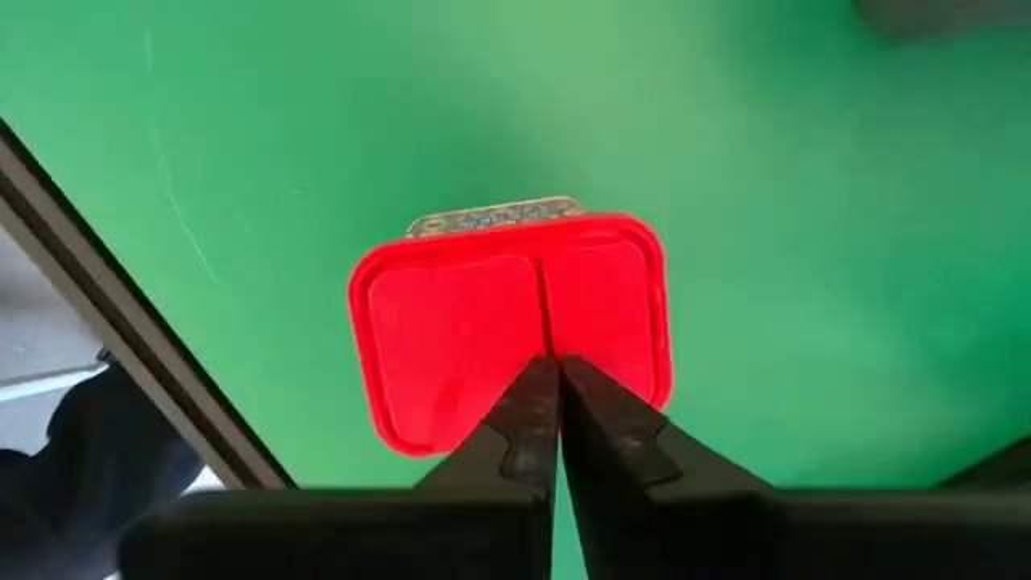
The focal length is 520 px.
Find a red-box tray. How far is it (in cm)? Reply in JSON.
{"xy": [474, 300], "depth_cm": 10.3}
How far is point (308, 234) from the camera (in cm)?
17.7
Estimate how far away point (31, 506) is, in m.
0.476
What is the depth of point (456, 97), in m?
0.170
